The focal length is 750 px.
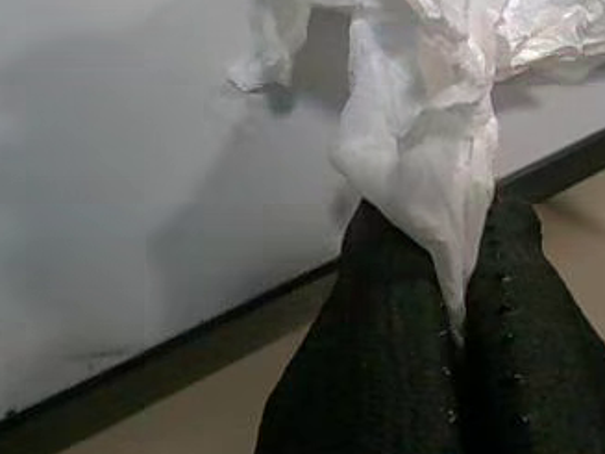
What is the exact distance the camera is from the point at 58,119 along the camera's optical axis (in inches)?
5.36

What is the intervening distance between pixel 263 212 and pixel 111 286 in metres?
0.026

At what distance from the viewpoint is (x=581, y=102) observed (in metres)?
0.143

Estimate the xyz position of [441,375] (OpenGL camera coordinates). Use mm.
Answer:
(11, -12, -62)

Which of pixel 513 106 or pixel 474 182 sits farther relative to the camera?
pixel 513 106

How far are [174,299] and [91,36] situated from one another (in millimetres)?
58

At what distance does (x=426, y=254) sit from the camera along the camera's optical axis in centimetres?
7.2

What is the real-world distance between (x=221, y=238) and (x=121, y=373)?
24mm

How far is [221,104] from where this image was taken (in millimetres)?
136

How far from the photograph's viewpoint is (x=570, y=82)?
0.147 m

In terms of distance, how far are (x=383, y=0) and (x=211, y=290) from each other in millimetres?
50

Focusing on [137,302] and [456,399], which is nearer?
[456,399]

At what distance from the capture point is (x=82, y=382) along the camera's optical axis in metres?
0.109

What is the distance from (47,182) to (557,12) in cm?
9.4

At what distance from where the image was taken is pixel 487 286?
0.068 metres

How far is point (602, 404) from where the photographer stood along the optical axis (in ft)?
0.194

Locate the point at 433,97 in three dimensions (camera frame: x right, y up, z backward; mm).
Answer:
(16, 15, -87)

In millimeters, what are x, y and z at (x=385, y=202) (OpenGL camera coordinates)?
(9, 3, -79)

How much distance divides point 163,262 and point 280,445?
59 millimetres

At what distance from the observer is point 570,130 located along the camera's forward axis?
0.458 ft
